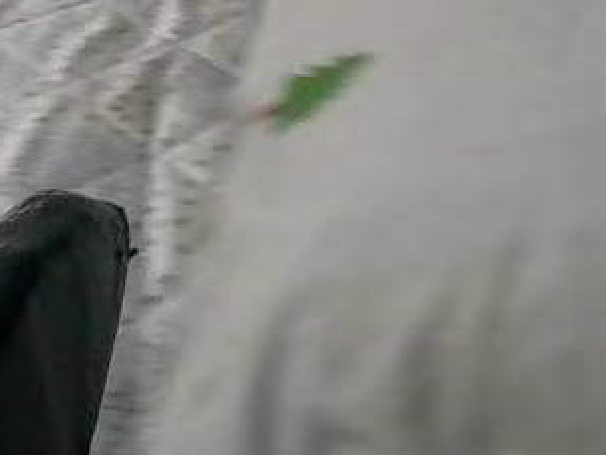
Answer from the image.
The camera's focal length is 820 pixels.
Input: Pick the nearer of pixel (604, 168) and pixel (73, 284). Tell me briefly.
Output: Looks like pixel (73, 284).
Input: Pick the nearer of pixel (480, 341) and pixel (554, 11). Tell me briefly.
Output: Looks like pixel (480, 341).
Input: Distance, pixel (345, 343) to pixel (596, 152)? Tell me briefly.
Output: 9.6 cm or so.
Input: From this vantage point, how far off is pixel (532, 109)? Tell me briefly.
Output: It's about 26.1 cm away.
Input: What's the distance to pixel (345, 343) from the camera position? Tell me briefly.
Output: That's 25.2 cm.
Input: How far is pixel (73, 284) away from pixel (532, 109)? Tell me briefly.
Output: I get 20.6 cm.
